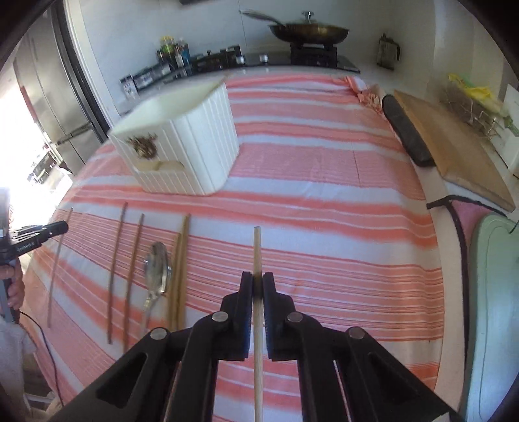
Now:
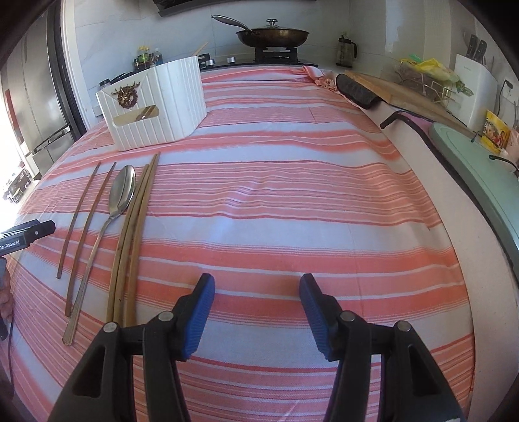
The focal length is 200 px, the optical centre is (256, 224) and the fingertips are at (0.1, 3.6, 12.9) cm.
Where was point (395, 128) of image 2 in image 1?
[440, 212]
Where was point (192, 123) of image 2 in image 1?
[223, 172]
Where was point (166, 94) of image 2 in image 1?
[191, 153]
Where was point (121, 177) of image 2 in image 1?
[154, 259]
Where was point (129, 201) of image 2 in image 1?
[167, 281]
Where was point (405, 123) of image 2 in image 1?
[451, 218]
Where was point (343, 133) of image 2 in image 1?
[387, 211]
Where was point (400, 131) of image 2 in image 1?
[444, 219]
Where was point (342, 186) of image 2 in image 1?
[372, 296]
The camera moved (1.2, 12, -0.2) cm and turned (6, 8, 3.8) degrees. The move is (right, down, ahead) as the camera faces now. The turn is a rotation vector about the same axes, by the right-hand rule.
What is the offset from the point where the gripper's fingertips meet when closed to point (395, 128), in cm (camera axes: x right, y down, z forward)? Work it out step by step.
Match in image 1: (440, 212)
Lens distortion: too large to triangulate
Depth ≈ 19.8 cm
Right of the camera ≈ 18.8 cm
Down from the camera ≈ -13.0 cm
Offset = (right, down, depth) - fingertips = (18.8, -13.0, 19.8) - (0.1, 3.6, 12.9) = (18.7, -16.6, 6.9) cm
Would closing now pinch that exact spot? no
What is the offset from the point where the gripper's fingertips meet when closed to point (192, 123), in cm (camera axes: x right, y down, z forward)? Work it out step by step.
Match in image 1: (223, 172)
Lens distortion: too large to triangulate
Depth ≈ 27.2 cm
Right of the camera ≈ -10.0 cm
Down from the camera ≈ -15.8 cm
Offset = (right, down, depth) - fingertips = (-10.0, -15.8, 27.2) - (0.1, 3.6, 12.9) = (-10.1, -19.4, 14.3) cm
Would closing now pinch that exact spot? no
